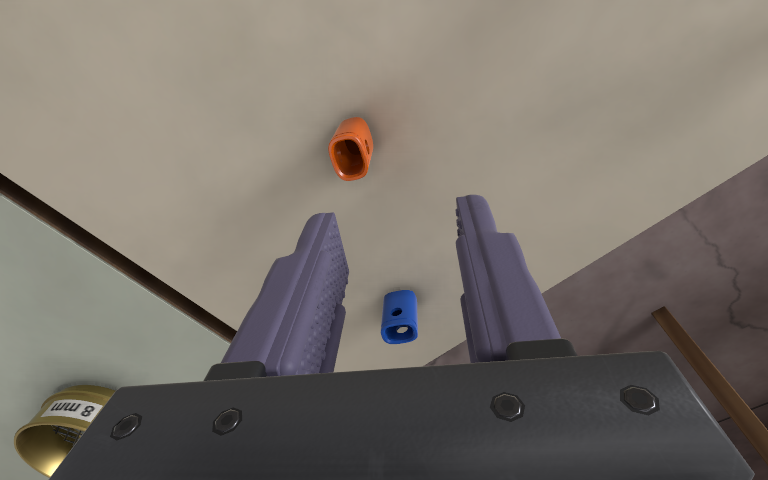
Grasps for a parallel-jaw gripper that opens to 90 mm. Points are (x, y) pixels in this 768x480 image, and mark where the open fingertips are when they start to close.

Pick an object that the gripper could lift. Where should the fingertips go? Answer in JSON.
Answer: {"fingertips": [[365, 308], [436, 304]]}

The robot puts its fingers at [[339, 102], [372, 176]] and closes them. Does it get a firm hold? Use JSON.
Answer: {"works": true}

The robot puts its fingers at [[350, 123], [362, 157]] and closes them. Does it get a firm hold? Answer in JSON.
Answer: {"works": false, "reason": "too_narrow"}

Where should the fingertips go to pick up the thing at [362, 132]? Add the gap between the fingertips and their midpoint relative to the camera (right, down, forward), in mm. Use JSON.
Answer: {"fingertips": [[320, 149], [390, 133]], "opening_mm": 41, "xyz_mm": [-16, -56, 225]}

